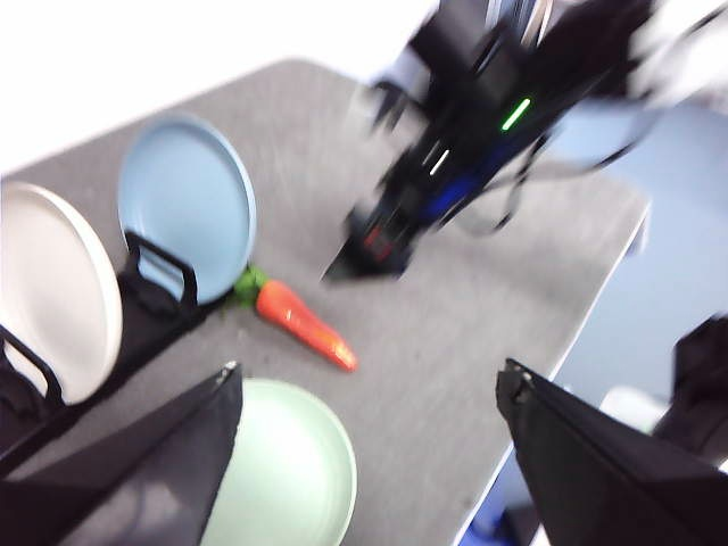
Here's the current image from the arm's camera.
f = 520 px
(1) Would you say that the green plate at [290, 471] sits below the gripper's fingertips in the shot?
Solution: Yes.
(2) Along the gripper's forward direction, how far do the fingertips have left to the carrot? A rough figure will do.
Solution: Something like 0.40 meters.
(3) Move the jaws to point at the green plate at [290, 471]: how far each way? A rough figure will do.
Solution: Just 0.07 meters left and 0.26 meters down.
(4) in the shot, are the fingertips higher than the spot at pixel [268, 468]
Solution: Yes.
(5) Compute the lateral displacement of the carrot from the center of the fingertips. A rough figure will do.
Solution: For the carrot: 0.08 meters left.
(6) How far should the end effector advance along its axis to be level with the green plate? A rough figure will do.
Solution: That'd be 0.27 meters.
